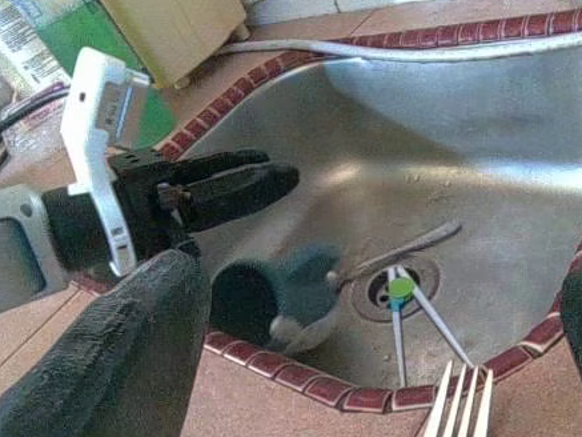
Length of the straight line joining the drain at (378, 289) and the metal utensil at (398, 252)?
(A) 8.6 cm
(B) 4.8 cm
B

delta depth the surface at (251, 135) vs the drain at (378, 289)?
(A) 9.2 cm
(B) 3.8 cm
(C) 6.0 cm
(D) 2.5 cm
A

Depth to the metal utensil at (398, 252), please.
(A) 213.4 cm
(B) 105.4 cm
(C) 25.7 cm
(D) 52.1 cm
D

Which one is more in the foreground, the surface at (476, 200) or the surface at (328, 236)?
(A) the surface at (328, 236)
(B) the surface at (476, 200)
B

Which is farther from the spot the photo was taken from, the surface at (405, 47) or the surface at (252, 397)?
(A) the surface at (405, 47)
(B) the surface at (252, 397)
A

